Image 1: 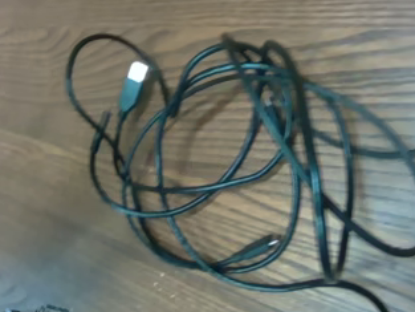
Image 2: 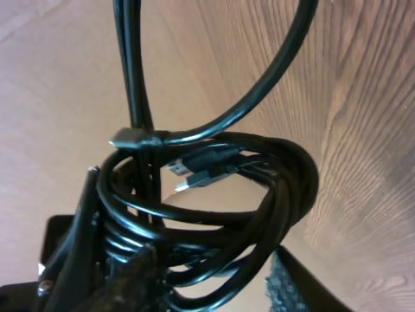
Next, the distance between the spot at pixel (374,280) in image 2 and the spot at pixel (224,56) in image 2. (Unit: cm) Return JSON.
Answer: {"value_cm": 47.2}
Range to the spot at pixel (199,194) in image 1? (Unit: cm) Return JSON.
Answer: {"value_cm": 33.8}
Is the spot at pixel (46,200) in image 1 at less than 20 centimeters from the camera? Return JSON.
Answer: {"value": false}
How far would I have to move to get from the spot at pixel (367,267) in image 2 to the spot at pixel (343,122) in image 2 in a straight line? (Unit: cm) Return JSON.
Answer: {"value_cm": 36.2}
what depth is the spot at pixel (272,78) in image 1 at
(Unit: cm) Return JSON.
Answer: {"value_cm": 29.3}
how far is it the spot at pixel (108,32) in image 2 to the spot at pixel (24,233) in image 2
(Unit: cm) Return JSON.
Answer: {"value_cm": 53.8}
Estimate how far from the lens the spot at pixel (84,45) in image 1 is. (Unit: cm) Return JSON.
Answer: {"value_cm": 44.6}
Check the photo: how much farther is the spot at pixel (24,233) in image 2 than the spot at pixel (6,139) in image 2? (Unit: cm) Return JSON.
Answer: {"value_cm": 19.6}
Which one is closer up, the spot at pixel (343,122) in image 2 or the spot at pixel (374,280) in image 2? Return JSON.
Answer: {"value": "spot at pixel (343,122) in image 2"}
